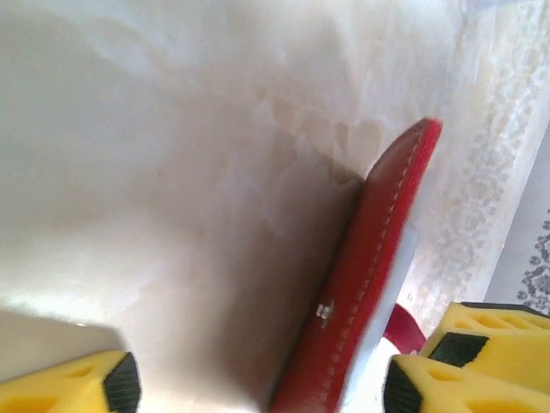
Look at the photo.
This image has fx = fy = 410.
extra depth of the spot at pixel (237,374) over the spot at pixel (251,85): 3.2 cm
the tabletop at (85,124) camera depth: 7.2 cm
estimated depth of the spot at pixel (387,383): 9.2 cm
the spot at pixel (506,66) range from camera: 31.7 cm
